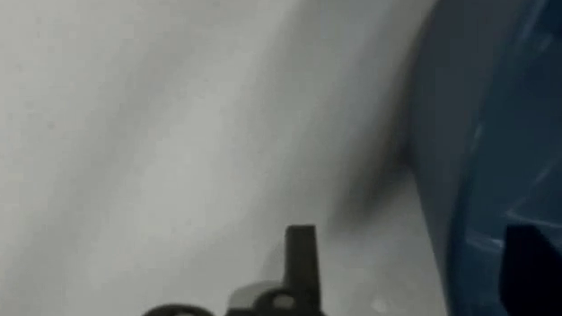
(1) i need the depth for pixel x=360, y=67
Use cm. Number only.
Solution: 17.8
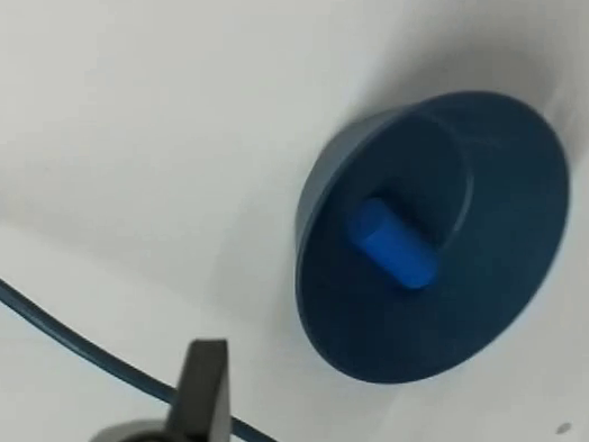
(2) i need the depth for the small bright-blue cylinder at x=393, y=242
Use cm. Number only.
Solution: 49.4
